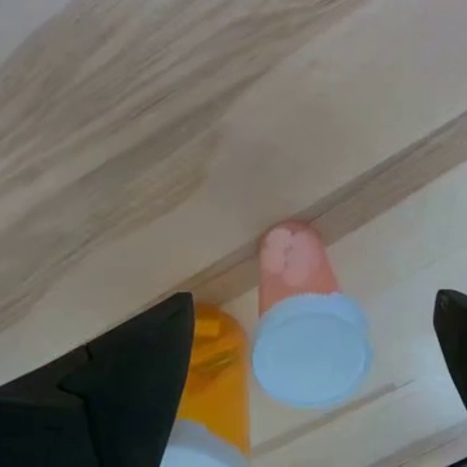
If a flash went off at the camera, which object would its light reach first, the pink bottle at pixel [299, 323] or the orange bottle at pixel [214, 376]? Answer in JSON.
=> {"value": "the pink bottle"}
Would a robot that believes the pink bottle at pixel [299, 323] is further left than the orange bottle at pixel [214, 376] in this view be mistaken? Answer in JSON.
=> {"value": "yes"}
